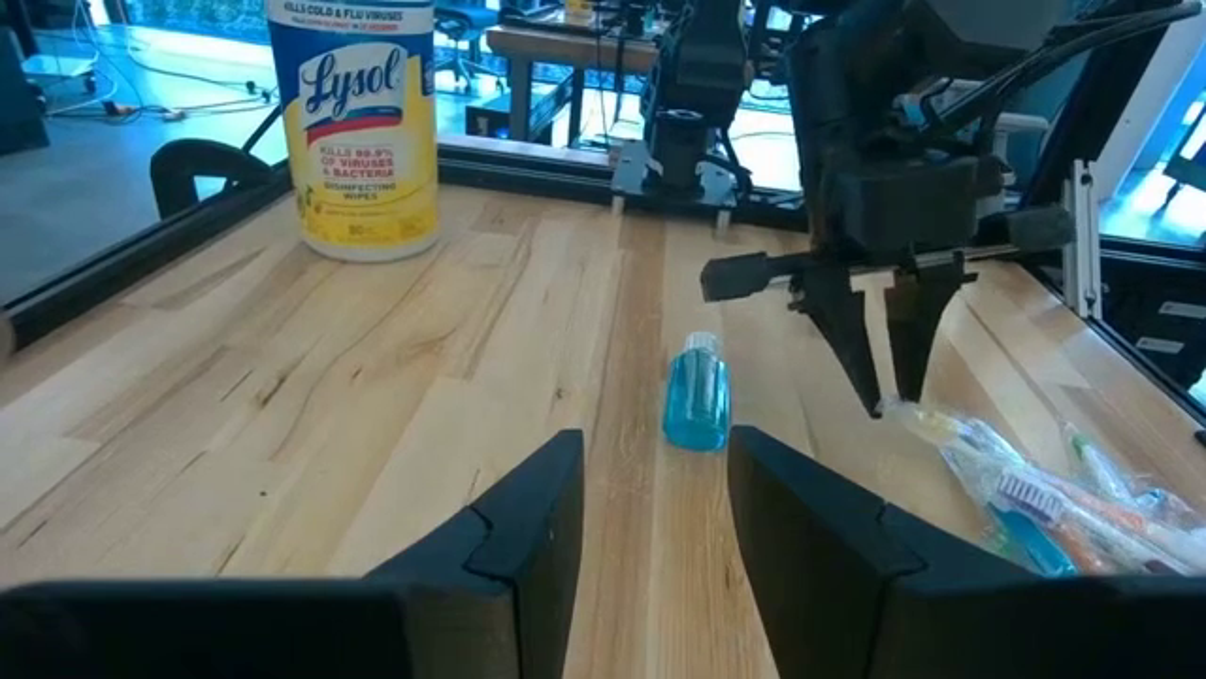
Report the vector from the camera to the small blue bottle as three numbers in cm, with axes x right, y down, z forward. (4.8, 3.8, 32.5)
